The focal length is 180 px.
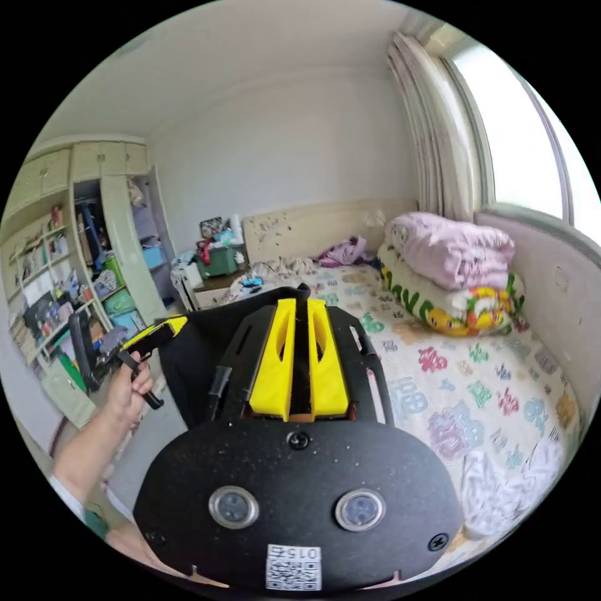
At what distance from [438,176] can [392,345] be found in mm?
1638

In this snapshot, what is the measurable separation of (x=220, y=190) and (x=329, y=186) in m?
1.498

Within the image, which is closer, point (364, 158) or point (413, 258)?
point (413, 258)

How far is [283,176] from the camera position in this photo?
190.9 centimetres

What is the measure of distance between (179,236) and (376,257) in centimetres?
292.5

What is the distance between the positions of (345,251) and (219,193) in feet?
6.316

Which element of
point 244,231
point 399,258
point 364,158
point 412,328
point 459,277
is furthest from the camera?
point 244,231

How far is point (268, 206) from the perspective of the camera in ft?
6.955

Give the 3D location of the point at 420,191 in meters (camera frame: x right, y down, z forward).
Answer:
(1.304, -1.231, 1.436)

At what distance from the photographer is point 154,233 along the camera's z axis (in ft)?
7.612

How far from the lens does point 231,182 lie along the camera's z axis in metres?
1.973

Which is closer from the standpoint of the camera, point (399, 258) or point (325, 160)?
point (399, 258)

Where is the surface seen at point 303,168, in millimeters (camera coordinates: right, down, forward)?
(32, -1708, 1831)

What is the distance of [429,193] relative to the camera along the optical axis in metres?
1.276

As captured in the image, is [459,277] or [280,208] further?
[280,208]

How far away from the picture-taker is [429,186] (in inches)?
48.44

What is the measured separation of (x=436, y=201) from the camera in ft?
4.122

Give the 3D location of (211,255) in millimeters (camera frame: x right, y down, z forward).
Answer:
(-1183, -640, 2093)

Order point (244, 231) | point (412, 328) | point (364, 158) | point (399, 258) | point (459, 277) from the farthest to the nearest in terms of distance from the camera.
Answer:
point (244, 231) > point (364, 158) > point (399, 258) > point (412, 328) > point (459, 277)

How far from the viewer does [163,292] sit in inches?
107.34

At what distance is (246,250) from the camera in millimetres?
2323

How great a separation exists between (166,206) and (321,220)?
8.090 ft

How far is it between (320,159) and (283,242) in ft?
3.913
